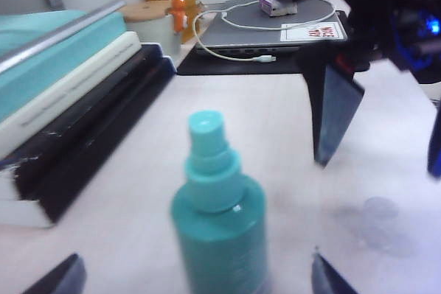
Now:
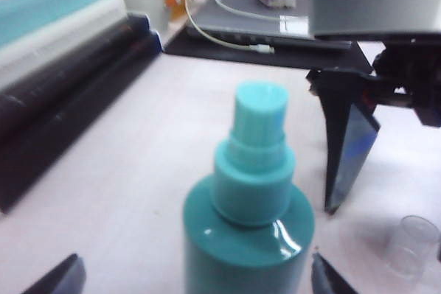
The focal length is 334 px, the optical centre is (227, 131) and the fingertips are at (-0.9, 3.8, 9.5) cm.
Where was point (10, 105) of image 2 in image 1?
[51, 139]
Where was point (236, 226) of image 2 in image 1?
[205, 214]
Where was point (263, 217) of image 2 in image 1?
[222, 205]
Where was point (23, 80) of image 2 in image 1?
[60, 117]
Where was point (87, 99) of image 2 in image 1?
[112, 125]
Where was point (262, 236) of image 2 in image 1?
[224, 218]
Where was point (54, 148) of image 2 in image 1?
[88, 168]
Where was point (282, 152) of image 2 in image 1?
[229, 155]
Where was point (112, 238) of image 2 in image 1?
[136, 237]
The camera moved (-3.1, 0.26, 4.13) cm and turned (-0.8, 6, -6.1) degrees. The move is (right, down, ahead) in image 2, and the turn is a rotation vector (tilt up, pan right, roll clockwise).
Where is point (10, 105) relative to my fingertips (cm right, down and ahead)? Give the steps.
Match in image 1: (51, 139)
Lens distortion: small
With the camera's turn undone = (51, 139) rotated by (0.8, -6, 6.1) degrees = (4, 113)
Parallax in y = 113 - 105 = 8 px, too small to triangulate
Estimated depth ≈ 21.2 cm
Right of the camera = (x - centre x) · depth / focal length = (10 - 227) · 21.2 / 334 = -13.8 cm
Down from the camera = (y - centre y) · depth / focal length = (105 - 131) · 21.2 / 334 = -1.7 cm
Offset = (right, down, depth) - fingertips = (-13.8, -1.7, 21.2) - (-0.9, 3.8, 9.5) = (-12.9, -5.5, 11.7) cm
Between the fingers? no
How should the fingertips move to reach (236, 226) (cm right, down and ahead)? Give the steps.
Match in image 1: (205, 214)
Lens distortion: small
With the camera's turn undone = (205, 214) rotated by (0.8, -6, 6.1) degrees = (161, 205)
Parallax in x = 161 - 236 = -75 px
Pixels from centre = 161 - 227 = -66 px
Depth = (focal length · move right - pixels from centre · move ahead) / parallax = (334 · (-3.1) - (-66) · 4.13) / (-75) = (-1035.4 - (-272.58)) / (-75) = -762.82 / (-75) = 10.2 cm
Right of the camera = (x - centre x) · depth / focal length = (236 - 227) · 10.2 / 334 = 0.3 cm
Down from the camera = (y - centre y) · depth / focal length = (226 - 131) · 10.2 / 334 = 2.9 cm
Offset = (right, down, depth) - fingertips = (0.3, 2.9, 10.2) - (-0.9, 3.8, 9.5) = (1.2, -0.9, 0.7) cm
Between the fingers? maybe
